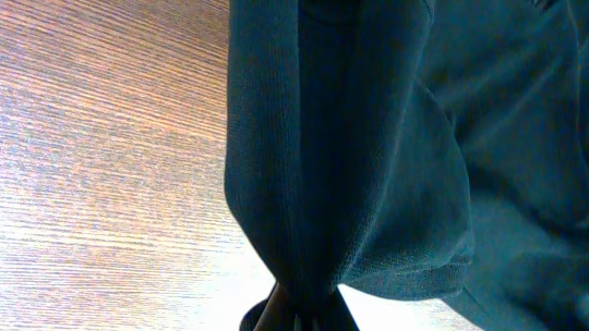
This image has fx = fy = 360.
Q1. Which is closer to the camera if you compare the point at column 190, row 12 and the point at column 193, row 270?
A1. The point at column 190, row 12.

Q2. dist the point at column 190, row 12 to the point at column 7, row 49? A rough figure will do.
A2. 3 in.

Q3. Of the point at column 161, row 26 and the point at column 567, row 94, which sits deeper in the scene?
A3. The point at column 567, row 94.

